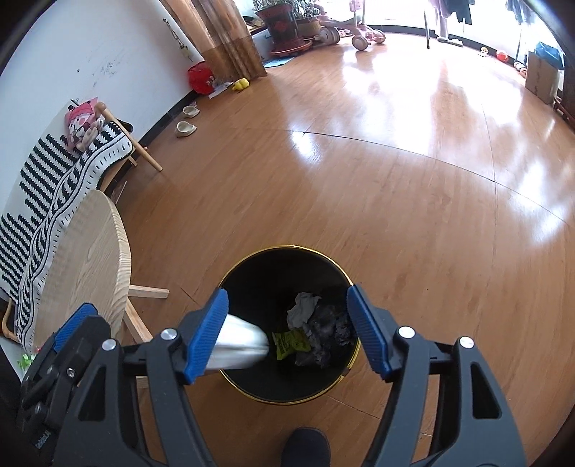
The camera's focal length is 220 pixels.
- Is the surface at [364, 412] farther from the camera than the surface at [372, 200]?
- no
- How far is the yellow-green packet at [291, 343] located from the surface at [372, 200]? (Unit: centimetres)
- 46.0 centimeters
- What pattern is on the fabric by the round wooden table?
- black and white stripes and zigzags
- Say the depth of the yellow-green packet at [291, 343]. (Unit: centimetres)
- 45.8 centimeters
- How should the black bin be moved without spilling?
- keep it upright
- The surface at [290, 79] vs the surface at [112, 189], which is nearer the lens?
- the surface at [290, 79]
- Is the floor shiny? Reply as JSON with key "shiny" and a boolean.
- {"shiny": true}
